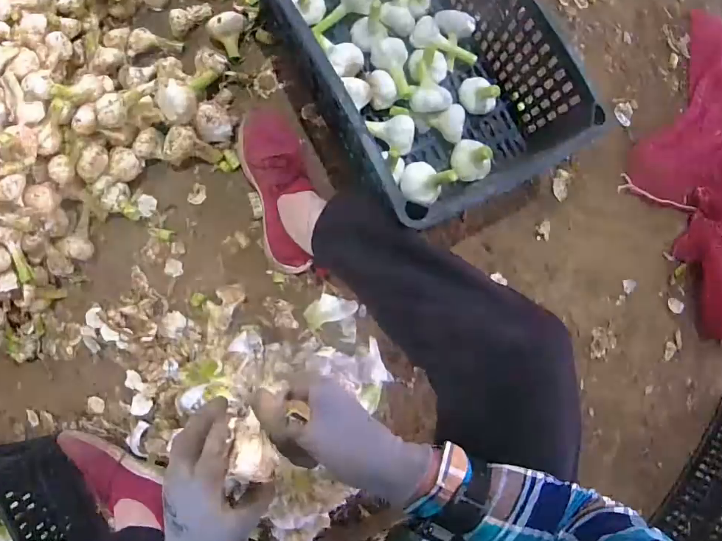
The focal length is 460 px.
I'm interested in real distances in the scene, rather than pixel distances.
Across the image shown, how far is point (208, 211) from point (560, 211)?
578mm

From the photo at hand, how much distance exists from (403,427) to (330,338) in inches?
7.60

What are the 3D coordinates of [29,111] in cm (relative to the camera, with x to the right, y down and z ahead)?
(-44.5, -22.5, 47.4)

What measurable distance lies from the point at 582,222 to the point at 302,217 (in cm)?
49.9

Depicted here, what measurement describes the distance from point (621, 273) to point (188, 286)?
2.474 ft

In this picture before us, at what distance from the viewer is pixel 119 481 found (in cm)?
58.1

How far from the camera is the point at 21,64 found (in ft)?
1.493

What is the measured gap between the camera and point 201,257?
2.138 ft

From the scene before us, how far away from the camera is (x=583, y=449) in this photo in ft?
2.342

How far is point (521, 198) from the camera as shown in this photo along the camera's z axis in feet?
2.310

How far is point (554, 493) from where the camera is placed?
32.9 cm

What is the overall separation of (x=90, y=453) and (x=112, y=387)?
0.406 feet

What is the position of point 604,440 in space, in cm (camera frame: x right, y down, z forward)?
(47.5, 30.7, 71.6)

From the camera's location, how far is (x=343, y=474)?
1.087 ft

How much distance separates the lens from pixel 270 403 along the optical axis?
12.60 inches

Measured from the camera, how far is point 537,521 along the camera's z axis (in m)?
0.317

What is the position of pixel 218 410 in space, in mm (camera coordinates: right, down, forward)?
(-104, 108, 321)
